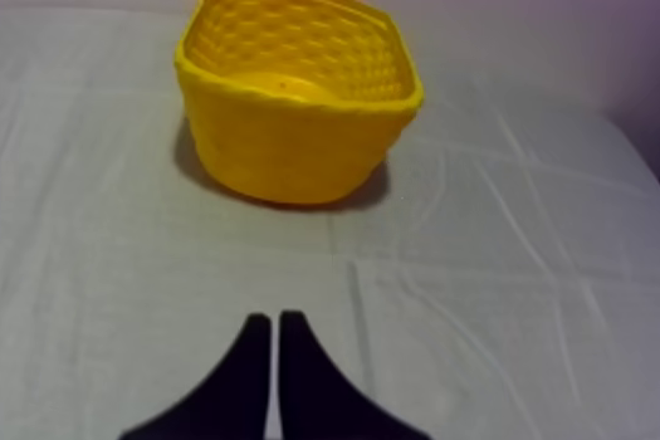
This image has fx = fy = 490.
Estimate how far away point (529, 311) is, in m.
0.359
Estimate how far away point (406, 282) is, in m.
0.351
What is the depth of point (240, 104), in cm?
29.2
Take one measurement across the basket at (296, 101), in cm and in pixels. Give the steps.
True size: about 16.2 cm
Edge pixels: (184, 102), (421, 102)
Size in pixels = 421 - 184 = 237 px
